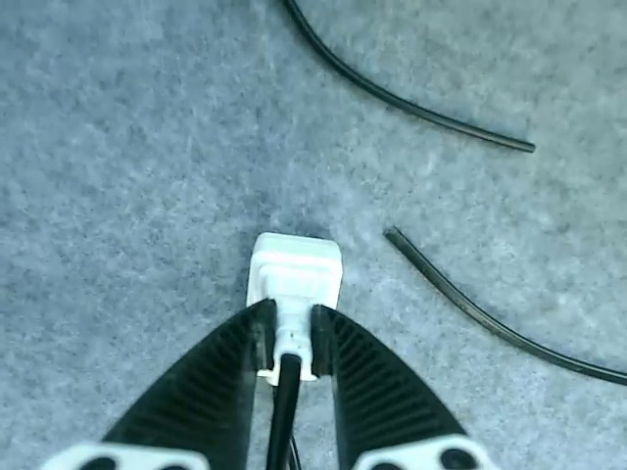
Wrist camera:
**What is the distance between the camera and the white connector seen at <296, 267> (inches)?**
Around 5.3 inches

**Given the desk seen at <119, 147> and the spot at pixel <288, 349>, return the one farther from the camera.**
The desk seen at <119, 147>

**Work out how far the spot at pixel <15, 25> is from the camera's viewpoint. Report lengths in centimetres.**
Around 13.7 centimetres

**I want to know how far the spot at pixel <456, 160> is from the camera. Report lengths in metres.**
Around 0.150 metres

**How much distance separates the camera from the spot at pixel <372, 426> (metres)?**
Around 0.086 metres

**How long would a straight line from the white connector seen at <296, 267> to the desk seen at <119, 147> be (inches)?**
Around 2.9 inches

